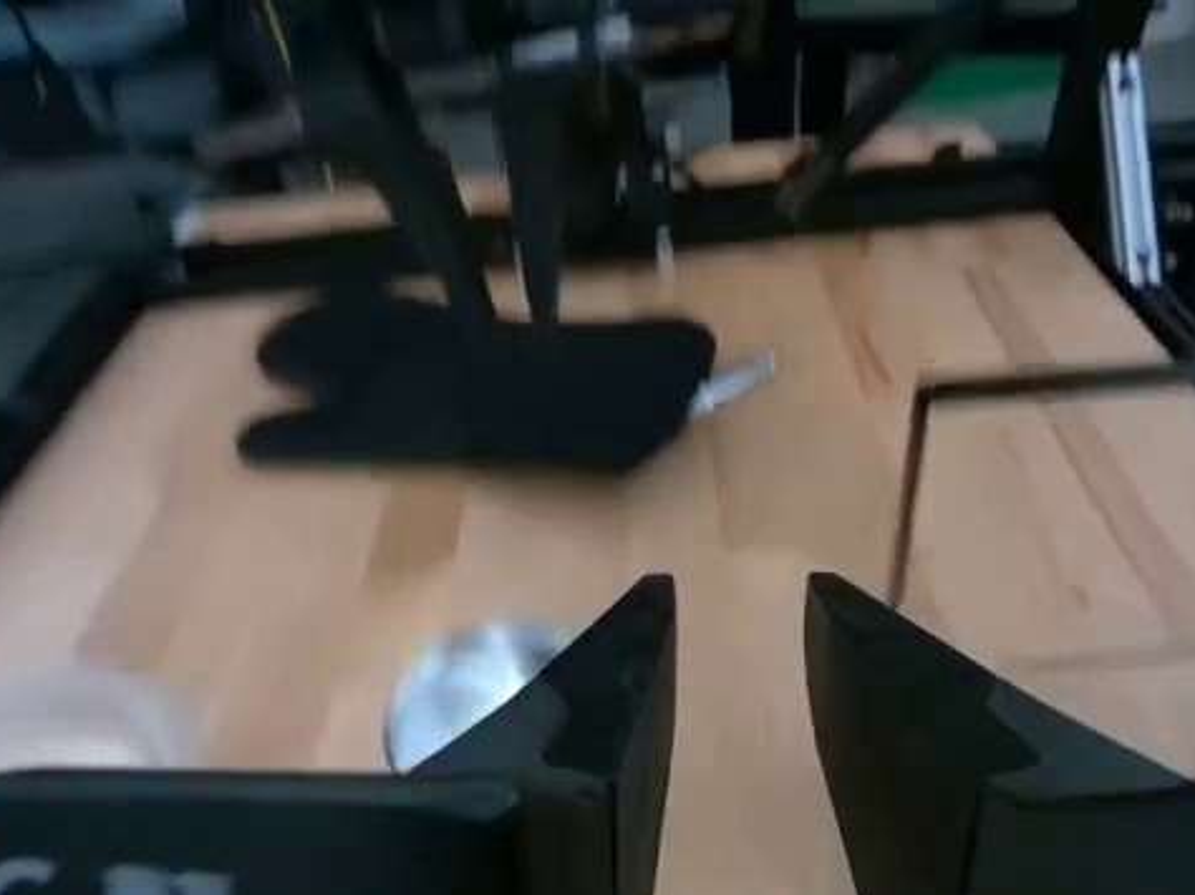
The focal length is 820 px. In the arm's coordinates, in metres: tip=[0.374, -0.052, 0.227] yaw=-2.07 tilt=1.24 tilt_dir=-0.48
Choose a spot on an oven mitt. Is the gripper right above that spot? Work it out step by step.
Oven mitt: pixel (437, 392)
Where the gripper would land: below the image
Offset right in the image ~ -0.161 m
Offset up in the image ~ 0.347 m
Image right, in the arm's axes = (cos(yaw), sin(yaw)) = (cos(-2.07), sin(-2.07)) = (-0.479, -0.878)
Image up, in the arm's axes = (-sin(yaw), cos(yaw)) = (0.878, -0.479)
Move = offset right * image right + offset up * image up = -0.161 * (-0.479, -0.878) + 0.347 * (0.878, -0.479) = (0.382, -0.025) m
Goal = tip + move = (0.374, -0.052) + (0.382, -0.025) = (0.756, -0.077) m
Length of the move = sqrt(0.382**2 + (-0.025)**2) = 0.383 m
Lined up (within 0.02 m)? 0.383 >= 0.02, so no
